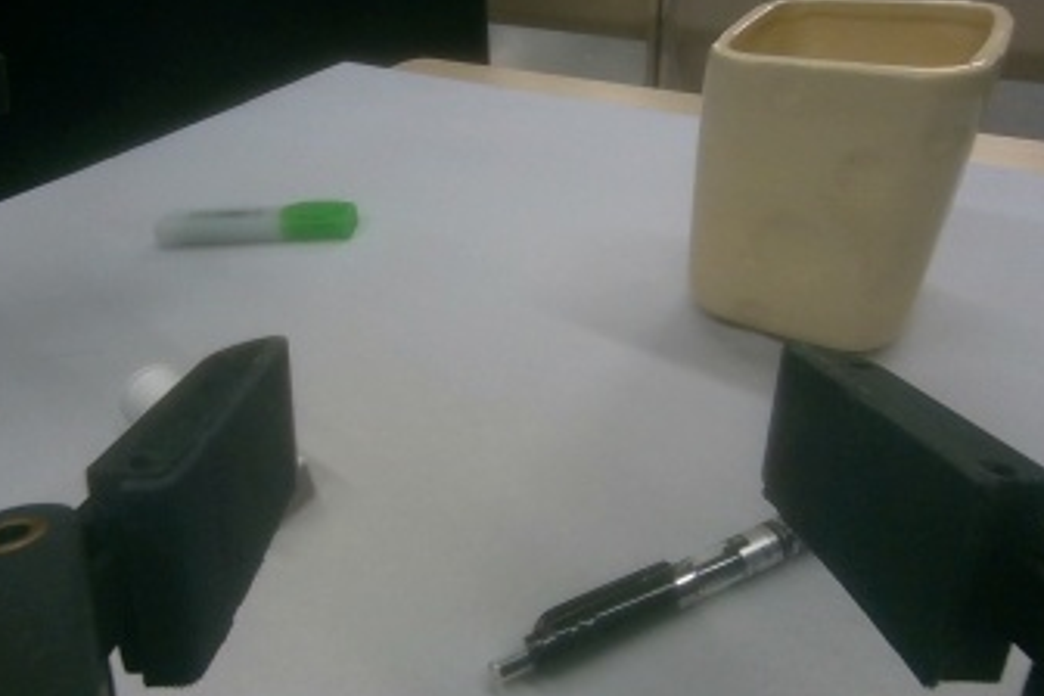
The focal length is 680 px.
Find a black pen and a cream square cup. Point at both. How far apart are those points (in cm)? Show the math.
Black pen: pixel (660, 588), depth: about 18.7 cm
Cream square cup: pixel (849, 79), depth: about 20.5 cm
Difference in the image plane: about 16.1 cm
Depth difference = 20.5 - 18.7 = 1.8 cm
Straight-line distance = sqrt(difference in the image plane^2 + depth difference^2) = sqrt(16.1^2 + 1.8^2) = 16.2 cm
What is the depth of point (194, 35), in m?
1.00
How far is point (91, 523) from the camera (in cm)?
6.4
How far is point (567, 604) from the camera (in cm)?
18.7
